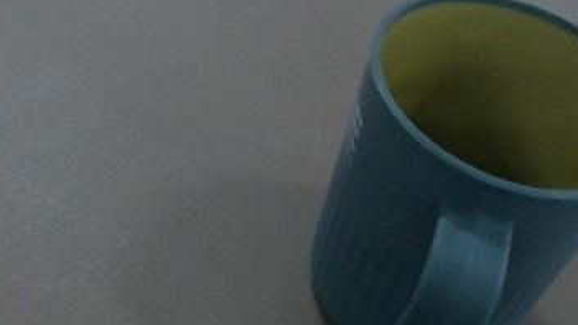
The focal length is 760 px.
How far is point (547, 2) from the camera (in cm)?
42.5
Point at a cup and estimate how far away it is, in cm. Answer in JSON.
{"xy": [483, 188], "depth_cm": 18.0}
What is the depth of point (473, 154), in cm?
26.9
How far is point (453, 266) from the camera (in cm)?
17.7
